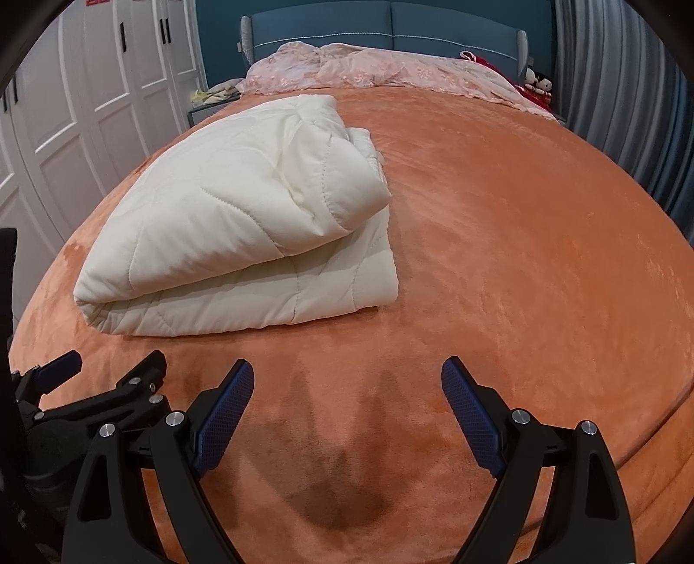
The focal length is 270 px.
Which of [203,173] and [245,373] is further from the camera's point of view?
[203,173]

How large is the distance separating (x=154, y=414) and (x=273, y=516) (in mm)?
89

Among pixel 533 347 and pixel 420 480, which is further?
pixel 533 347

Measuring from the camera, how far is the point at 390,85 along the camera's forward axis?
3.300 ft

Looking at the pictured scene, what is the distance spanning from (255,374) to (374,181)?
0.449ft

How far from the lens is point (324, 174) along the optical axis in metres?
0.118

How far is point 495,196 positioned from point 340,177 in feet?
0.919

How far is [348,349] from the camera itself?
0.175m

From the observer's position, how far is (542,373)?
0.495 feet

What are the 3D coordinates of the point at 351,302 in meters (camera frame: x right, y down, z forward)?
(0.002, 0.007, 0.168)

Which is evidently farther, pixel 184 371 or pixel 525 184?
pixel 525 184

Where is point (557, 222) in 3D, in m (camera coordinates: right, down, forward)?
(0.277, -0.091, 0.268)

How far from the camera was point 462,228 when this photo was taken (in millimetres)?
255

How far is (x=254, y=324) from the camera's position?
170mm

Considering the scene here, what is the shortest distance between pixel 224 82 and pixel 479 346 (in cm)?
204.7

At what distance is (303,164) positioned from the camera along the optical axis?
0.124m

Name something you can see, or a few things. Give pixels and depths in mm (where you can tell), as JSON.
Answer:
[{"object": "nightstand", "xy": [208, 103], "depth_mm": 1296}, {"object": "pink lace blanket", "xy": [382, 70]}, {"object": "blue headboard", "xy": [382, 26]}, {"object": "grey curtain", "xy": [628, 87]}]

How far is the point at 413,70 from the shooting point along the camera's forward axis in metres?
0.980
